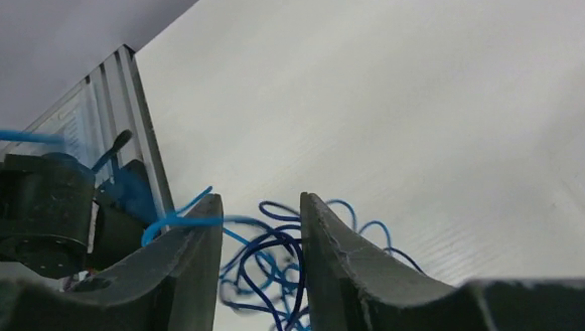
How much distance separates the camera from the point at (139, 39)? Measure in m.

Maybe 0.605m.

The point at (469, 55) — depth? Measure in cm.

It's about 34.6cm away.

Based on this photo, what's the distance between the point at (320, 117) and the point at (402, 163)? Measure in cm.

They're about 8.9cm apart.

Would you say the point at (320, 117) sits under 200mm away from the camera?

no

